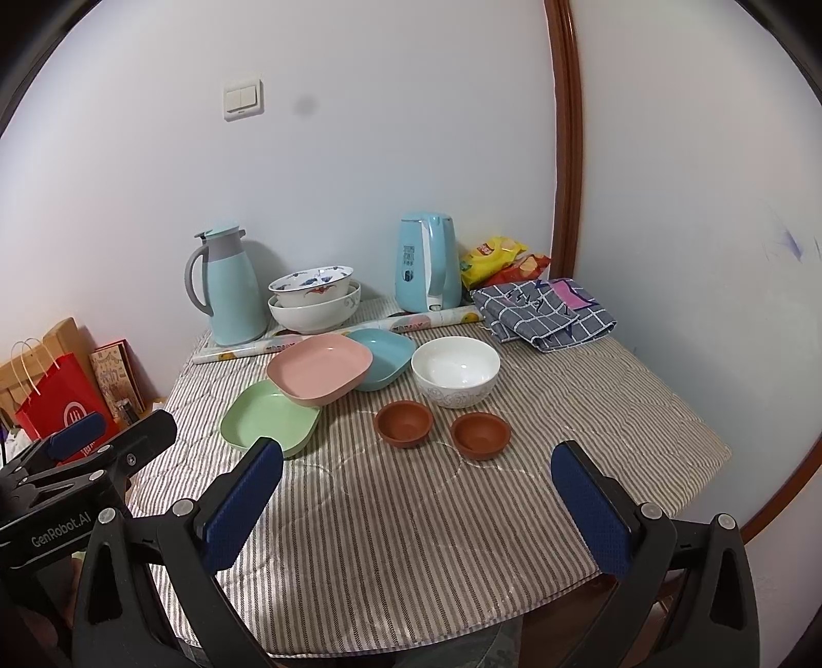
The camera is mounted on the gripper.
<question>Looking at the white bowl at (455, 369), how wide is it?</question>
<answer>Somewhere near 11.8 cm.</answer>
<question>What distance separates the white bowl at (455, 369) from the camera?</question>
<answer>The camera is 47.6 cm from the white bowl at (455, 369).</answer>
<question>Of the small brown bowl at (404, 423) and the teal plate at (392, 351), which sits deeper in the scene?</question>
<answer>The teal plate, it's more distant.</answer>
